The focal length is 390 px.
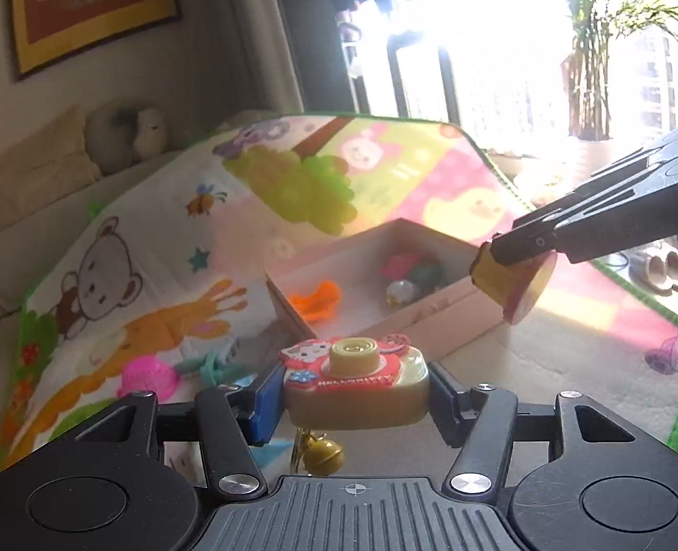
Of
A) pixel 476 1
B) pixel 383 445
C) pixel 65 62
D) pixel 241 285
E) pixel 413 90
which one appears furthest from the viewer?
pixel 413 90

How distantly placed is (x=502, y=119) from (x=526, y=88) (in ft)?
1.676

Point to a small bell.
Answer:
(323, 455)

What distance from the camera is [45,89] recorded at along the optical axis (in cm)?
104.9

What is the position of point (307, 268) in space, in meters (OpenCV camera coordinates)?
(-0.038, -0.009, 0.485)

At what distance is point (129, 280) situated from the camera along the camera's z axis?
694mm

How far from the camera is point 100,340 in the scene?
1.917 feet

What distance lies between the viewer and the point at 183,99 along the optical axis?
1.298 m

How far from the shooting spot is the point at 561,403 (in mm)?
85

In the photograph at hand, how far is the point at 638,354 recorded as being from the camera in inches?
10.59

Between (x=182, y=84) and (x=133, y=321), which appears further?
(x=182, y=84)

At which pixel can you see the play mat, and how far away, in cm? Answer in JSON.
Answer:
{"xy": [537, 357], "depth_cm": 32.0}

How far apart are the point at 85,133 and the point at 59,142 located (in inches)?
4.00

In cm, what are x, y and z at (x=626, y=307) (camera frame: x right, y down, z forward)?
(29.1, 3.3, 32.2)

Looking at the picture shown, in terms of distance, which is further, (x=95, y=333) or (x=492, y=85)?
(x=492, y=85)

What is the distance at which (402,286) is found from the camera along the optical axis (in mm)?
442

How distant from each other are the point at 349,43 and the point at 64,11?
4.099 feet

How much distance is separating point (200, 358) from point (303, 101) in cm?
82.3

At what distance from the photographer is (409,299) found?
1.462 ft
